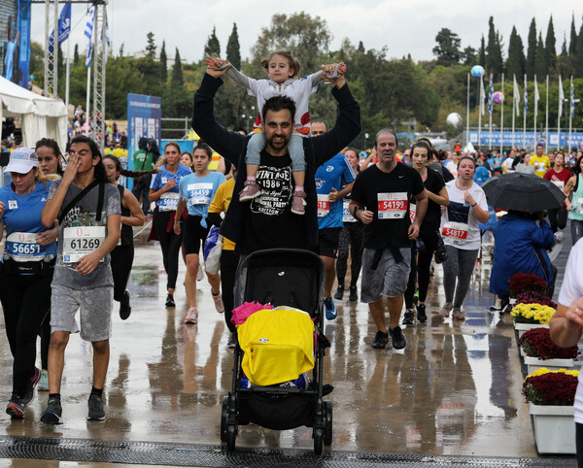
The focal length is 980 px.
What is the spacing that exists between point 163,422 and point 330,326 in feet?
13.7

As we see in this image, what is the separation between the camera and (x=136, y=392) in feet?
24.2

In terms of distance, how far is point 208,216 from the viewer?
31.3ft

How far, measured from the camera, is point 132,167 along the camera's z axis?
91.5 feet

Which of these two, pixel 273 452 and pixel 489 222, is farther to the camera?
pixel 489 222

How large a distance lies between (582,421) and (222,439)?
2881 mm

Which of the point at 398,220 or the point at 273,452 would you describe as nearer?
the point at 273,452

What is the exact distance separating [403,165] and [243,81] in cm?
259

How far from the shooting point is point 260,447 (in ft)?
19.8

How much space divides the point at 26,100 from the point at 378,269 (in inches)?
483

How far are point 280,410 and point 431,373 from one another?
284 cm

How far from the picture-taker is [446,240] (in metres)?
11.1

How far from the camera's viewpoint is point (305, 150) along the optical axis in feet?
21.5

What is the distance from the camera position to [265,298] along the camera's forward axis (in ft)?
20.3

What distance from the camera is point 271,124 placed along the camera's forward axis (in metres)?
6.38

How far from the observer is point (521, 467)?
564 centimetres

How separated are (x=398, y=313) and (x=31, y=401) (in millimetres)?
3667

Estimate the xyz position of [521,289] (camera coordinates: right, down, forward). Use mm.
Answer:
(2196, 534, 9336)

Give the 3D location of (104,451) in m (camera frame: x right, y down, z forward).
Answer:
(-1.12, 1.30, 5.83)

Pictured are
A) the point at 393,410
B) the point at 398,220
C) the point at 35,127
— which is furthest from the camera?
the point at 35,127

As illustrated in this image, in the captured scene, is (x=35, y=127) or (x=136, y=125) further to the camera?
(x=136, y=125)

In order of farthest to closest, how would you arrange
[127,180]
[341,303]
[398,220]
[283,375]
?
[127,180] → [341,303] → [398,220] → [283,375]

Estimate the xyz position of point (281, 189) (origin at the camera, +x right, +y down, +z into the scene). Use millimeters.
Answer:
(-68, -293, 6469)
